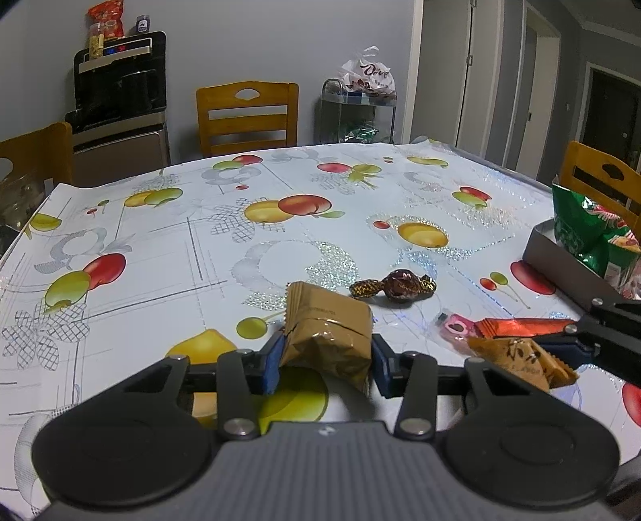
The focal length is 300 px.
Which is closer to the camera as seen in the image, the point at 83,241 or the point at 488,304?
the point at 488,304

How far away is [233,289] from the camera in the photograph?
21.3cm

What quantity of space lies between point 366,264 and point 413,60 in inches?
68.10

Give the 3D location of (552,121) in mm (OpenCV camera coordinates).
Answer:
(2536, -1551, 2272)

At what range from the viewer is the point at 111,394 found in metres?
0.060

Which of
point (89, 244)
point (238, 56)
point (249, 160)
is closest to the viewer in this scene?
point (89, 244)

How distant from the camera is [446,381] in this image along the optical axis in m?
0.091

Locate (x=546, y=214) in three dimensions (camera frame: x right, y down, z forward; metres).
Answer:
(0.369, -0.078, 0.382)

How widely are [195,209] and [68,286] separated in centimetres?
17.1

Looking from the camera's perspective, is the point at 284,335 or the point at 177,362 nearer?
the point at 177,362

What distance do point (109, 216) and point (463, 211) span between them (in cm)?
45.8

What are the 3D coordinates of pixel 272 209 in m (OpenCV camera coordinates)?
(-0.054, -0.057, 0.327)

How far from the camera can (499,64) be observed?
5.315 ft

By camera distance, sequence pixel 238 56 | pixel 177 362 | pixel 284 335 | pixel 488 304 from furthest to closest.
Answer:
pixel 238 56 → pixel 488 304 → pixel 284 335 → pixel 177 362

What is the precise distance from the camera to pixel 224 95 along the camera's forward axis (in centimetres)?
102.1

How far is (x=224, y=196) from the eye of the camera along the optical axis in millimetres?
357

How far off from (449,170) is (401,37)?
1.346 metres

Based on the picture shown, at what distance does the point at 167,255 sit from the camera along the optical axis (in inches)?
9.66

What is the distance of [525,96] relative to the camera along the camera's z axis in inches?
88.05

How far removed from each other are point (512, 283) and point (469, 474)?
245 mm

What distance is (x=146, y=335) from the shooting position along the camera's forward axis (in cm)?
16.9

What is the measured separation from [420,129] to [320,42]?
1.606 metres

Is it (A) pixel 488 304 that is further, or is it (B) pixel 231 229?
(B) pixel 231 229
